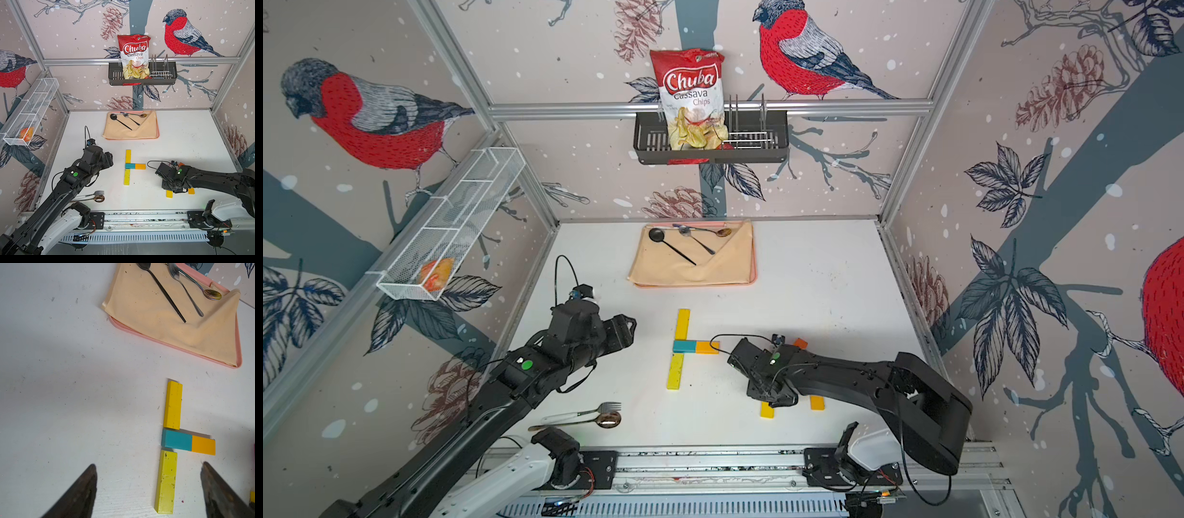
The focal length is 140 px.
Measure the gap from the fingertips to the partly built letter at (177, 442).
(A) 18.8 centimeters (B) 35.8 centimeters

A

